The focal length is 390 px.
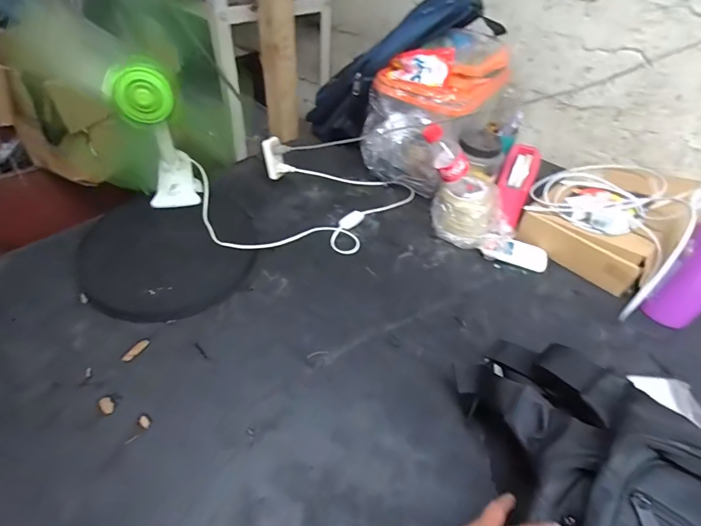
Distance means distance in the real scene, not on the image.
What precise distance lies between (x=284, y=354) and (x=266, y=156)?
0.412m

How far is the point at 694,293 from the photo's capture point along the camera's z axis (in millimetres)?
589

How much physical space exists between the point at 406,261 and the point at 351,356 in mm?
223

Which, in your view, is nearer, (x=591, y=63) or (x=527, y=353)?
(x=527, y=353)

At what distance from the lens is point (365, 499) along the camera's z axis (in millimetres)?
431

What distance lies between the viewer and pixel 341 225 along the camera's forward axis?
754mm

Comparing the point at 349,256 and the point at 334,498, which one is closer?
the point at 334,498

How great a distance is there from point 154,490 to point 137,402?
0.113 m

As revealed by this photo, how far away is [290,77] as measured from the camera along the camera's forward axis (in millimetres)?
1081

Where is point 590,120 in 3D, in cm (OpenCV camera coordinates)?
(59.4, -35.2, 95.8)

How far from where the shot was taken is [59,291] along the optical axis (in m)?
0.583

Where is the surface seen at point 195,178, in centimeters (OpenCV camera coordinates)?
(-30.7, -16.7, 76.3)

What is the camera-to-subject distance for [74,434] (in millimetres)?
460

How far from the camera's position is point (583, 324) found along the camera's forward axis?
62.5 centimetres

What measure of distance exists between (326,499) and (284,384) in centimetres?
15.0

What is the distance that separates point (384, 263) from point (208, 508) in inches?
17.41

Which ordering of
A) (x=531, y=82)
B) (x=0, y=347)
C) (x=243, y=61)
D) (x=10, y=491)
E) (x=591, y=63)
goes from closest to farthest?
(x=10, y=491) → (x=0, y=347) → (x=591, y=63) → (x=531, y=82) → (x=243, y=61)

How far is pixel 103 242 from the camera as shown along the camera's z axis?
641 millimetres

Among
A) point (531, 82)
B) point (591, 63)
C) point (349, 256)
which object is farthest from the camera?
point (531, 82)

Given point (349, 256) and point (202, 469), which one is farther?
point (349, 256)

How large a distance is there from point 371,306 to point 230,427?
27.2cm

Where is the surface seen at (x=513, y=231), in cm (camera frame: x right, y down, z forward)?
(32.0, -6.1, 75.7)

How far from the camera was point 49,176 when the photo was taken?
114.4 cm
